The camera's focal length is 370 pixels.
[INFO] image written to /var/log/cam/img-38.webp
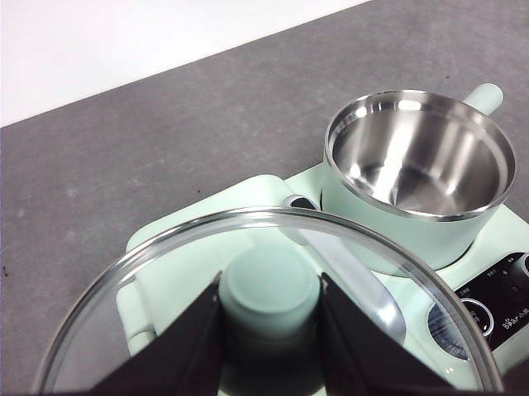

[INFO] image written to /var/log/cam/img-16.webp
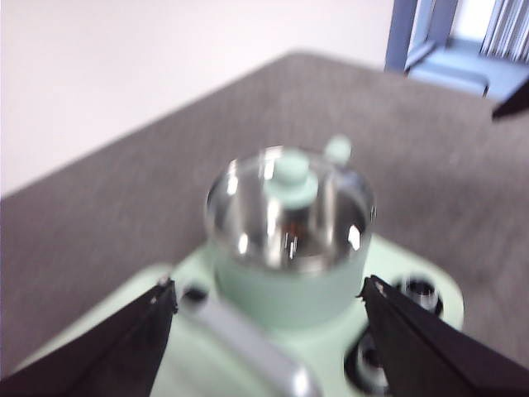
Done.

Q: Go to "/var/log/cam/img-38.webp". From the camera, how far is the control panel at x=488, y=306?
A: About 0.321 m.
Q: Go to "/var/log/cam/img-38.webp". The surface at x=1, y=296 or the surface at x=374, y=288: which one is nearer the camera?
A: The surface at x=374, y=288.
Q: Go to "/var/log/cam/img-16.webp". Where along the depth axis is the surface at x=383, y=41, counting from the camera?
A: About 1.571 m.
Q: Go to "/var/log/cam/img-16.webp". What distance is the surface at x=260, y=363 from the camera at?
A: About 0.255 m.
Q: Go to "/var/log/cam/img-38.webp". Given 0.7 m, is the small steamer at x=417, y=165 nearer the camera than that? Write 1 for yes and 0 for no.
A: 1
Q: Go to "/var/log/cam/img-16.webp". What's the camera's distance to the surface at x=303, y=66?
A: About 0.985 m.
